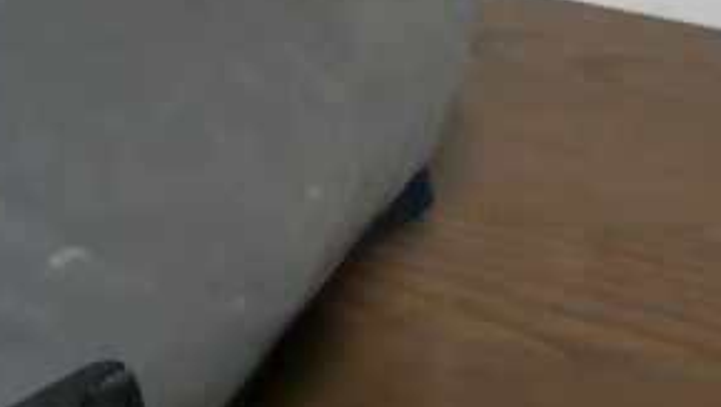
Q1. From the camera's viewpoint, is point (6, 333) closer in than point (280, 203)? Answer yes or no.
A1. Yes

Q2. Let me know the depth of the grey shorts near (3, 138).
A2. Close to 23.7 cm.

Q3. Tell me how far into the scene point (348, 81) sits, measured from the camera.
A3. It's about 28.0 cm away.

